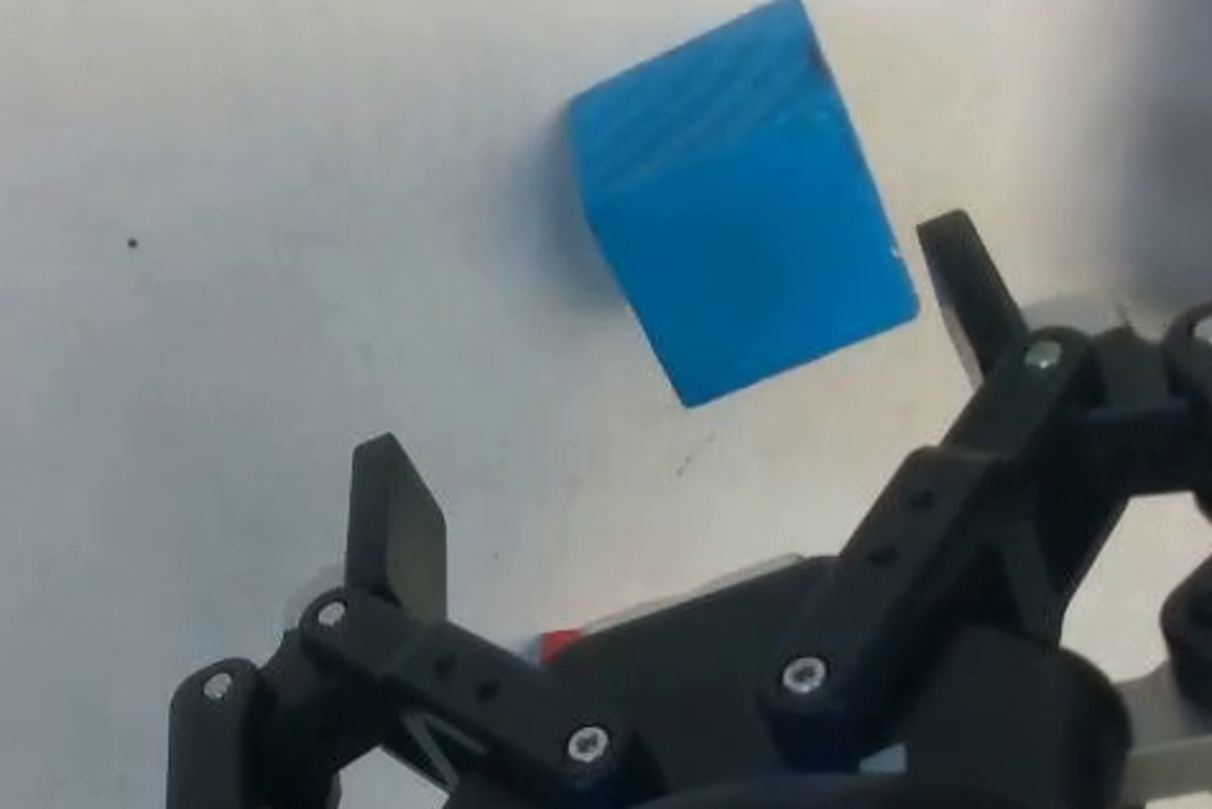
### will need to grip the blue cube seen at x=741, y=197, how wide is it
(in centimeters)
I'd say 4.8 cm.

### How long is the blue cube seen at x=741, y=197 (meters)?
Maybe 0.067 m.

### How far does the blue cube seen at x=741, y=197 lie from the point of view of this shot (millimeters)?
Around 277 mm.

